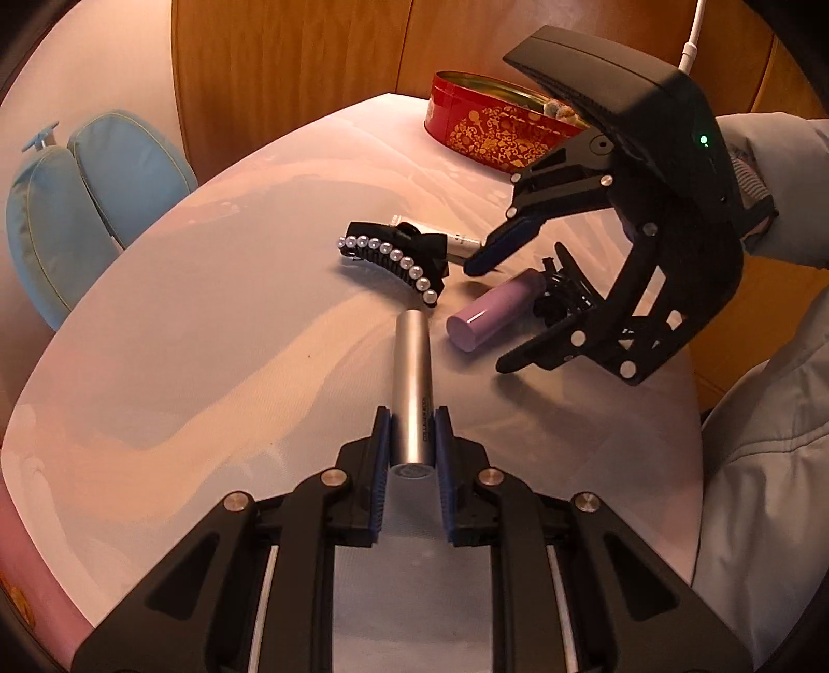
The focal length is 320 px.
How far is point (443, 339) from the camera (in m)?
0.173
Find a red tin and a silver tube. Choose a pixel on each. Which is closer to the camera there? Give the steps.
Red tin: pixel (492, 130), depth ≈ 28.6 cm
Silver tube: pixel (413, 383), depth ≈ 12.8 cm
Depths: 12.8 < 28.6
Closer: silver tube
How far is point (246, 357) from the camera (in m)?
0.149
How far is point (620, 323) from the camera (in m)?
0.110
